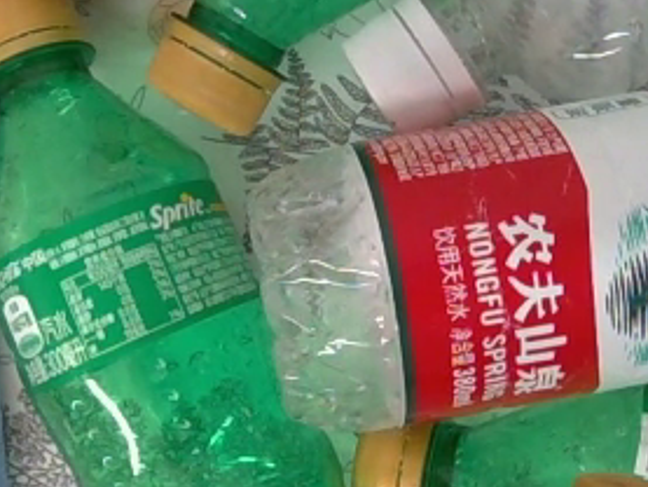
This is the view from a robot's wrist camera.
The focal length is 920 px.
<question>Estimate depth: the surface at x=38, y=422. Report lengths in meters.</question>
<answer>0.265 m</answer>
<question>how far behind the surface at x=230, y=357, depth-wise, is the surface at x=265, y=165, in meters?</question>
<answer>0.049 m</answer>
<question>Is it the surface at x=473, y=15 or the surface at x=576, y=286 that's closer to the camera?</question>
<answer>the surface at x=576, y=286</answer>
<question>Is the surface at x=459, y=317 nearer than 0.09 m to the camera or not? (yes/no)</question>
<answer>no</answer>
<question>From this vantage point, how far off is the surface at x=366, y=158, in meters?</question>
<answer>0.184 m</answer>
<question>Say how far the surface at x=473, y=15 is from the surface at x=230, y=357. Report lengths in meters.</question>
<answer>0.092 m</answer>
